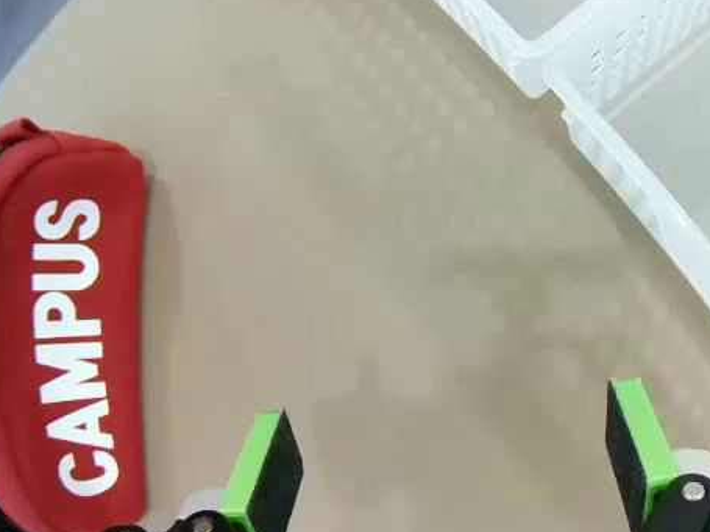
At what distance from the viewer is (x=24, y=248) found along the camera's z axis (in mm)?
242

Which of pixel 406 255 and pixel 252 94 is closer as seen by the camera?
pixel 406 255

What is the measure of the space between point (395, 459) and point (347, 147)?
0.147m

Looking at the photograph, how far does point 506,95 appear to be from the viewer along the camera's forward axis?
0.244m

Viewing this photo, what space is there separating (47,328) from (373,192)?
0.175 metres

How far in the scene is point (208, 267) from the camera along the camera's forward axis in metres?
0.283

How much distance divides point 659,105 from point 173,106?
9.87 inches

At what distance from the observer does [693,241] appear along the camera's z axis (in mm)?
148

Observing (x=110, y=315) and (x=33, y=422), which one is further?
(x=110, y=315)

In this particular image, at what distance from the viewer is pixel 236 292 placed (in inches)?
10.92

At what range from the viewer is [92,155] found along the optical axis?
0.261 metres

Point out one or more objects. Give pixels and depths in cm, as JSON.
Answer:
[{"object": "red pouch", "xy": [46, 333], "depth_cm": 25.2}, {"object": "counter", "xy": [373, 258], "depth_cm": 25.7}]

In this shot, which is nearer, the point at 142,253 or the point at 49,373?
the point at 49,373

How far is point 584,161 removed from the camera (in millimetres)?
232

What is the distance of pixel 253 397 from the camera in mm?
270

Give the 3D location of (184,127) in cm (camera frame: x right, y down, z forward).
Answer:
(-9.4, -7.5, 29.5)

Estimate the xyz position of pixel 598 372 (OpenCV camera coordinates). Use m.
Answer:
(0.103, 0.046, 0.224)

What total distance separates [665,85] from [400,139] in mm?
127
